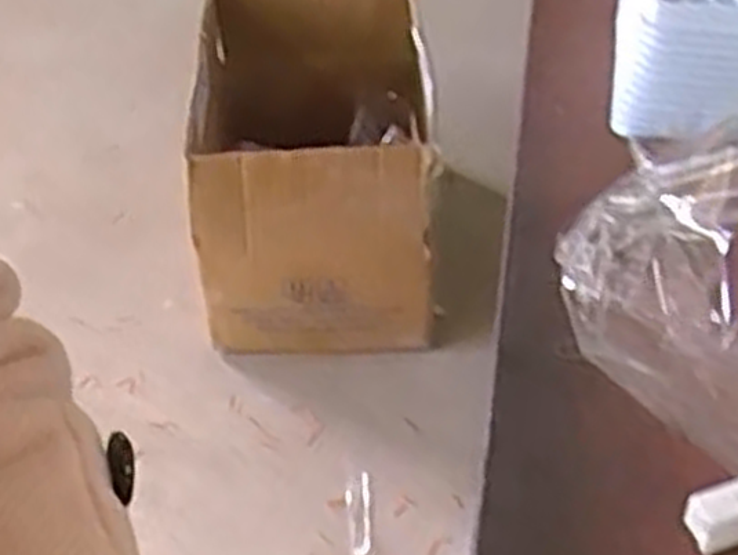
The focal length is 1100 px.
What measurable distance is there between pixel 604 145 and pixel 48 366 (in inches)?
11.39

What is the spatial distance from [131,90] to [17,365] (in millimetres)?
1448

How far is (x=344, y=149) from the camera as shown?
3.836 ft

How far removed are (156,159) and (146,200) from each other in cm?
8.1

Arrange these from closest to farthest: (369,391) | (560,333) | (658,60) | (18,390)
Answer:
1. (18,390)
2. (560,333)
3. (658,60)
4. (369,391)

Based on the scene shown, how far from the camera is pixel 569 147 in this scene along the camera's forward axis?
1.751ft

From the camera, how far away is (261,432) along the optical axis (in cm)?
128.9

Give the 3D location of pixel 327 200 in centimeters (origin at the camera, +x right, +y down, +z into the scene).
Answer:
(-4.5, -8.2, 118.6)

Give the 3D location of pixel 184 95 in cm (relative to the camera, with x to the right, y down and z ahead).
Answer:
(-28.7, -28.1, 169.6)

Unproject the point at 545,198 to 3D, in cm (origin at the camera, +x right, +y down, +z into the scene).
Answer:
(7.7, -3.5, 49.3)

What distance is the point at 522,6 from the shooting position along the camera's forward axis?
2108mm

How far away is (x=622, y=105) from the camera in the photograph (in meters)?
0.531

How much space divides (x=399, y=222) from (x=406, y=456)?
268 millimetres

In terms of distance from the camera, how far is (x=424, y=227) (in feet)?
3.888

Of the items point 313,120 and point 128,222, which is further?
point 128,222

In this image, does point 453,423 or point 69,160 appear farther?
point 69,160

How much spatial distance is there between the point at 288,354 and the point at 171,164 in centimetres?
42.6

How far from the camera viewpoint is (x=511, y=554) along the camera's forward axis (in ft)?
1.251

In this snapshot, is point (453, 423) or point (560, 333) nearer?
point (560, 333)

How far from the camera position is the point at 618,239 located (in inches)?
16.51

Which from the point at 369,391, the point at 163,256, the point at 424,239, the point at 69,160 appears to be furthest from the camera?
the point at 69,160

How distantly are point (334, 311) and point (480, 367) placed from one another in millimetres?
192

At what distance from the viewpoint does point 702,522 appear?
1.251 feet
